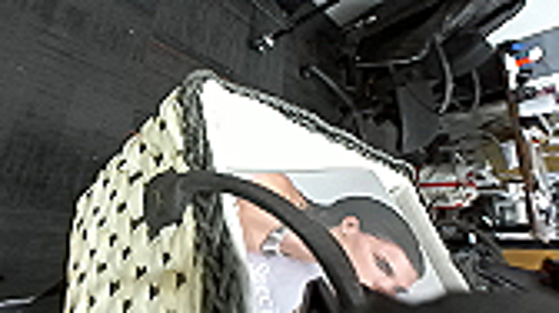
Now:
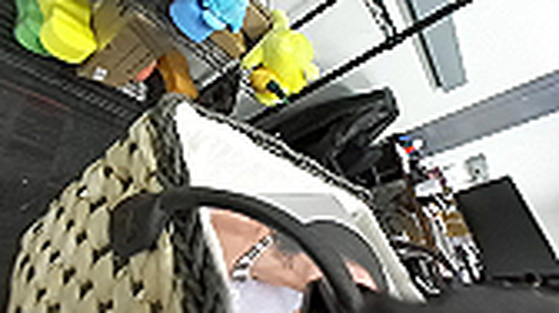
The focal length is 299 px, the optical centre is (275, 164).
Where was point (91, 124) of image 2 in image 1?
out of view
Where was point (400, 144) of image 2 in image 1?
[511, 55]
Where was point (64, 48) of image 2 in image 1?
out of view
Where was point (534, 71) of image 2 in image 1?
out of view
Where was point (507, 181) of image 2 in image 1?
out of view
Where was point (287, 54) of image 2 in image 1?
out of view
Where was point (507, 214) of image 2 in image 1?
out of view
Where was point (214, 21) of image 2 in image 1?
out of view
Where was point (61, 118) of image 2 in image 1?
out of view
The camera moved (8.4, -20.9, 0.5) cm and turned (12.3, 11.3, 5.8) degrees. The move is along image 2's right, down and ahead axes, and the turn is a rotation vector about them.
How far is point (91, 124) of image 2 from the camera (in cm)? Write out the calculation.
Match in image 1: out of view, so can't triangulate
Estimated depth ~ 110.5 cm
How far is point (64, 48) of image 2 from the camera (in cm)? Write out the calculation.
Match in image 1: out of view, so can't triangulate
Estimated depth ~ 78.0 cm
